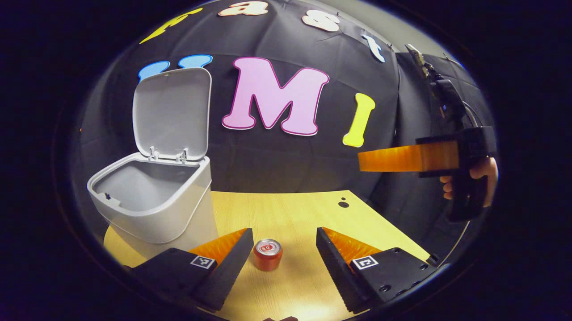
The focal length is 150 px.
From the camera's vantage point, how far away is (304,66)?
0.407 m

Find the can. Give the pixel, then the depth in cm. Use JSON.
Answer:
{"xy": [267, 254], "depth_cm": 23.7}

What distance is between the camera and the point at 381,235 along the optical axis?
442mm

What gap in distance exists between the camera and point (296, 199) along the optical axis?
653 millimetres

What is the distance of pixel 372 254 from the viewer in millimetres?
64

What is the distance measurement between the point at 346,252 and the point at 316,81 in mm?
568

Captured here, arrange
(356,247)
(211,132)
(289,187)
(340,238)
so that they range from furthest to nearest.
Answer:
(289,187)
(211,132)
(340,238)
(356,247)

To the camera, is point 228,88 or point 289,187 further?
point 289,187

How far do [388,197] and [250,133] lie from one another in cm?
90.4

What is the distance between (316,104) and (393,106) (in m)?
0.546

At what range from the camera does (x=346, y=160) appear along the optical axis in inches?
26.79

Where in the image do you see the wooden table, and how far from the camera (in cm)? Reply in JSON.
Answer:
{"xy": [308, 213], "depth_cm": 55.5}

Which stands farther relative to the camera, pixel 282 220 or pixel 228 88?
pixel 282 220

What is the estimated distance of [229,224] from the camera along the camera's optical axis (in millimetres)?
427

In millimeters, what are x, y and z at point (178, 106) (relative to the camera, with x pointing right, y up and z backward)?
(-194, 119, -182)

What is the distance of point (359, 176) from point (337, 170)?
19.4 centimetres

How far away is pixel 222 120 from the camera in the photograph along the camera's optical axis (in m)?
0.440

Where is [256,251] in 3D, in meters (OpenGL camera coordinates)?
(-0.061, -0.208, -0.245)

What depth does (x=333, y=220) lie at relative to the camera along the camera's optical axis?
527 millimetres
